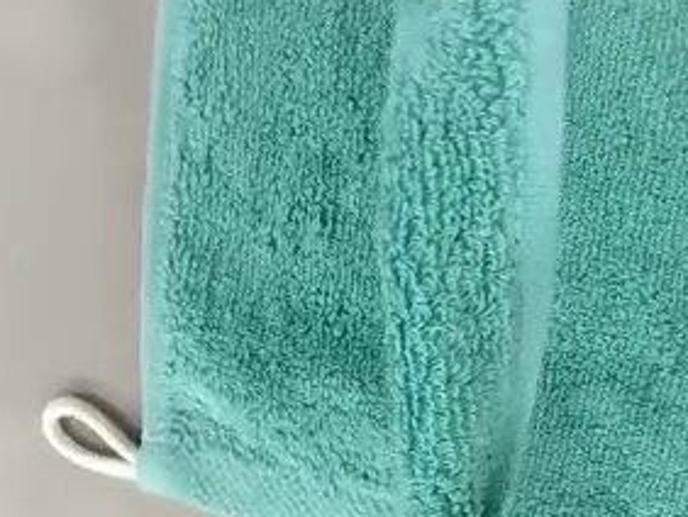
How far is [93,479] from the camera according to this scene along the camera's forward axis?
0.798 feet

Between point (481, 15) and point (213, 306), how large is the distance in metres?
0.105

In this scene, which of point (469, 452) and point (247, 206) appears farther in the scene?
point (247, 206)

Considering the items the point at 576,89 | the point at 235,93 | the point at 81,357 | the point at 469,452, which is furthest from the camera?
the point at 81,357

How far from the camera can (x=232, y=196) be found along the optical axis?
209 mm

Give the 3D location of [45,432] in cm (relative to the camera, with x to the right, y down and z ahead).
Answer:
(-8.7, 4.8, 24.2)

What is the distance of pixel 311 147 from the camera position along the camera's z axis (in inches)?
7.90

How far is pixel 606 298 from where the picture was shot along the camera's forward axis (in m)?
0.186

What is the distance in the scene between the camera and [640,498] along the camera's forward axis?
0.192 metres

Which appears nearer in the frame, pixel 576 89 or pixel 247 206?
pixel 576 89

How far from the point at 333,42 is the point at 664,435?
115mm

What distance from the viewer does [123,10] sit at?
0.207 m

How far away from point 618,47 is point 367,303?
3.18 inches

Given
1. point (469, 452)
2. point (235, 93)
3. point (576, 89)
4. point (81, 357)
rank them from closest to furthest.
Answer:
point (469, 452) → point (576, 89) → point (235, 93) → point (81, 357)

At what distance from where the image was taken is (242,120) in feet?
0.668

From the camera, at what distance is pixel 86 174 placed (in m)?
0.220

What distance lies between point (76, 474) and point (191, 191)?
0.307 feet

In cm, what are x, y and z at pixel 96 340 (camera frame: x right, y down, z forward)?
(-6.7, 2.1, 23.1)

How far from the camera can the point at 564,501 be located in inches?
7.73

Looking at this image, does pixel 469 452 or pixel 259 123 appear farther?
pixel 259 123

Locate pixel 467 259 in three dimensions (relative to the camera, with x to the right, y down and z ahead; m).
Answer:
(0.020, 0.000, 0.143)

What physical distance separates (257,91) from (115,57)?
0.128 feet

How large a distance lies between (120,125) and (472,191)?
4.20 inches
